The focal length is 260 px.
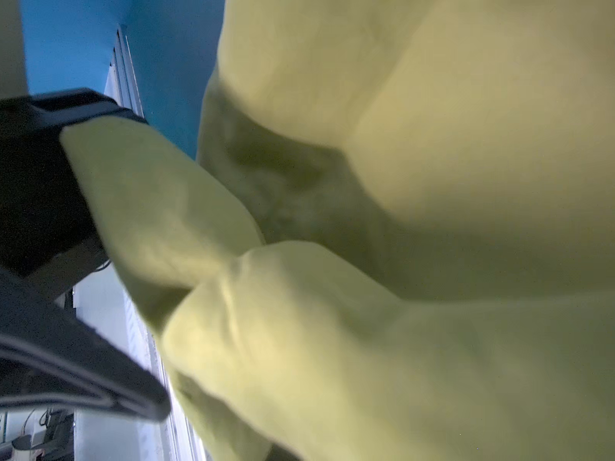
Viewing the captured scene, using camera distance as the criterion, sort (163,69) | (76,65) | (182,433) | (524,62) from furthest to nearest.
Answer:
(76,65), (163,69), (182,433), (524,62)

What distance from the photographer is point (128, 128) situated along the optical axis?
9.7cm

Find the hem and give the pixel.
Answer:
(133, 191)

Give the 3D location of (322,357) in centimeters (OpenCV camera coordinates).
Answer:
(0.4, 2.9, 6.6)

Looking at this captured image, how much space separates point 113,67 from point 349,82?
1.856ft

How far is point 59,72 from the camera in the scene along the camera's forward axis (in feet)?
1.458

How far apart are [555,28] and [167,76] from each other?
0.983ft

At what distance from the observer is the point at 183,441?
19.5 centimetres

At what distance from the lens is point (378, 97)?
0.230 ft

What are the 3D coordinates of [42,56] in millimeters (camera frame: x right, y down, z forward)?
(-437, -269, 417)

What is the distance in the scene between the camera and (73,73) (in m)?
0.454

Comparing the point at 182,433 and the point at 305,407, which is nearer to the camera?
the point at 305,407

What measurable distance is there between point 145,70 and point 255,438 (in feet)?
1.230

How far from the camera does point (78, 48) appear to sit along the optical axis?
42.6 cm

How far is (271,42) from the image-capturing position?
2.73 inches

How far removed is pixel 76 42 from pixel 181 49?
0.357m

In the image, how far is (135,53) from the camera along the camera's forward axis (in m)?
0.348

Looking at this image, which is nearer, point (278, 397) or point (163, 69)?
point (278, 397)
